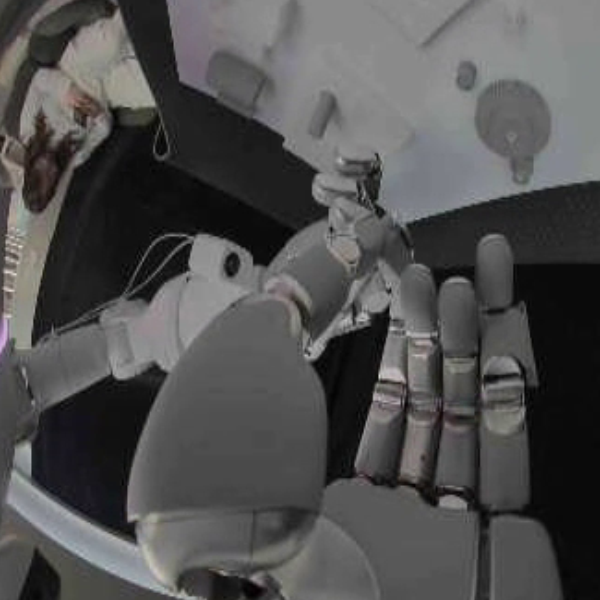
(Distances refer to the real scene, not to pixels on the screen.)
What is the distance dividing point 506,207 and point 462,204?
57 millimetres

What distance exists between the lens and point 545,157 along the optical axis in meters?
0.14

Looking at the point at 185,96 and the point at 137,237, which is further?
the point at 137,237

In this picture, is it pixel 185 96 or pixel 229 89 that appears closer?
pixel 229 89

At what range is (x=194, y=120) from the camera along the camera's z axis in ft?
1.23

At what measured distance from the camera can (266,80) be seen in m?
0.24

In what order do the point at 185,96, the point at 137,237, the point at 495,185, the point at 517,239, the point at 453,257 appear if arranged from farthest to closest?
the point at 137,237
the point at 453,257
the point at 185,96
the point at 517,239
the point at 495,185

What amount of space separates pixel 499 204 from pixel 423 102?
14.8 centimetres

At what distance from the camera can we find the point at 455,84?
0.485 ft

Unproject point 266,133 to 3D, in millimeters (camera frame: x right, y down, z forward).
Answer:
(-54, -198, 348)

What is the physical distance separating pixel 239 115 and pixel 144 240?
3.194ft

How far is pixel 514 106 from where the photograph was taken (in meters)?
0.12

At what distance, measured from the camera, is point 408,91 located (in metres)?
0.18

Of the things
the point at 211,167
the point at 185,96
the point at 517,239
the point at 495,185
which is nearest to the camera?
the point at 495,185

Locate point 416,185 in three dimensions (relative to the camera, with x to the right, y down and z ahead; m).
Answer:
(0.146, -0.123, 0.290)

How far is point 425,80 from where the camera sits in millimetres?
160

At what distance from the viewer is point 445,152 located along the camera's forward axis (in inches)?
8.48

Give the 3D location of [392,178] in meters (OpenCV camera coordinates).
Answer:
(0.116, -0.132, 0.302)

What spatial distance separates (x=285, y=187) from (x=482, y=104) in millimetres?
388

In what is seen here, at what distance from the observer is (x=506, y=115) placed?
12.9 centimetres

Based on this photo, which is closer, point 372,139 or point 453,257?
point 372,139

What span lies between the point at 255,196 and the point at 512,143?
1.764 ft

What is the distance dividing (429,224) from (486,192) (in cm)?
13.4
